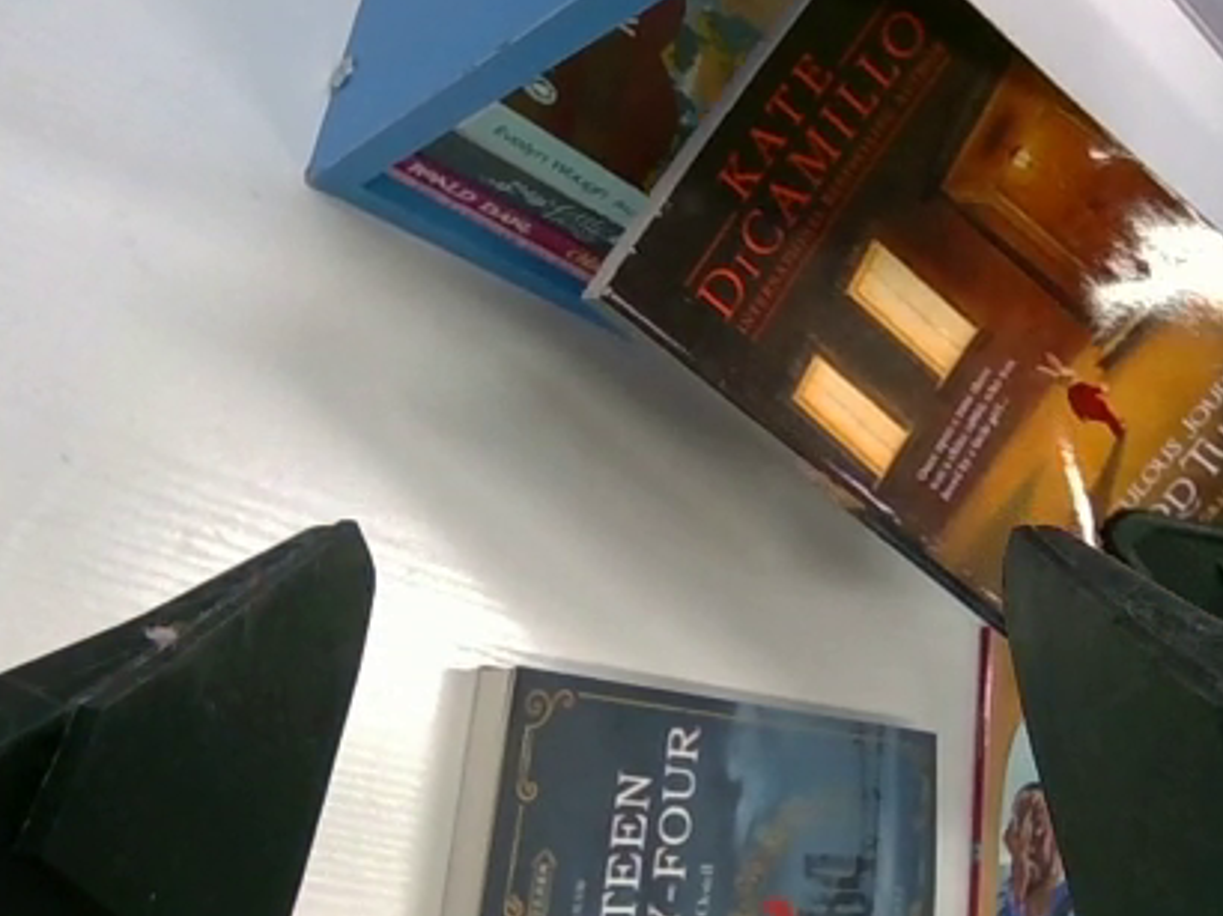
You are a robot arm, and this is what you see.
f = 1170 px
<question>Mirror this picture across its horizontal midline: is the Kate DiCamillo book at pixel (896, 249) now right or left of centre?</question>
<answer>right</answer>
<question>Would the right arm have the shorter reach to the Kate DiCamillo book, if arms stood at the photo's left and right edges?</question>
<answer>yes</answer>
